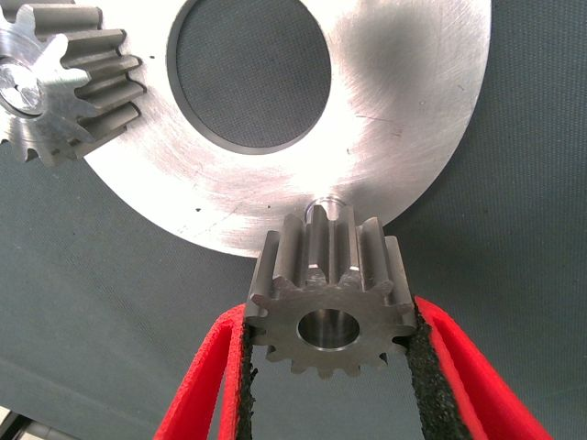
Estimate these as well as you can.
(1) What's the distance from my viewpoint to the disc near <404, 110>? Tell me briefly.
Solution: The depth is 11.0 cm.
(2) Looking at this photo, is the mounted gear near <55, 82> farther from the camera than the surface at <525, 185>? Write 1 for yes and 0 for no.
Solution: 0
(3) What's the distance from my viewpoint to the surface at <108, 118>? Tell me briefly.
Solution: Depth: 10.3 cm.
